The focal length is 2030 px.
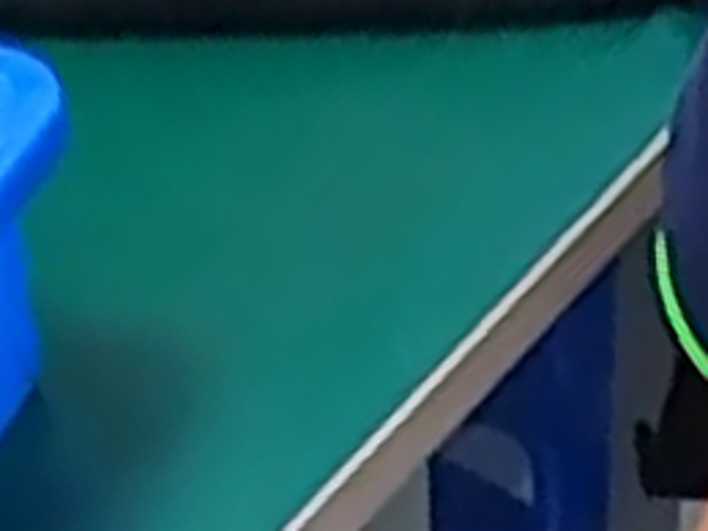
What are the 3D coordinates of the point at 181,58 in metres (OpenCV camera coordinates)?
(-0.045, -0.054, 0.532)

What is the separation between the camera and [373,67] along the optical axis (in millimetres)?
528

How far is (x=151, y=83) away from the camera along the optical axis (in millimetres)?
533

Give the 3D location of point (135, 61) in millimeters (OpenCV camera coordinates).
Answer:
(-58, -54, 532)

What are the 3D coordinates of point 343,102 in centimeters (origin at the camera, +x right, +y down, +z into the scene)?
(-0.3, -4.2, 53.1)

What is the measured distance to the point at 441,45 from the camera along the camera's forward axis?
52.8cm

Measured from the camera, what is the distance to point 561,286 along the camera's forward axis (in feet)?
1.539

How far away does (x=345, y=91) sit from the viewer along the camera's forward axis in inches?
20.84

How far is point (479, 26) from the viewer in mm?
530

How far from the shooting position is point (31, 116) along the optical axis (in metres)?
0.393

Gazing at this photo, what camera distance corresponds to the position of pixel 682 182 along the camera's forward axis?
0.422 metres

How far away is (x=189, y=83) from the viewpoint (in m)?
0.533
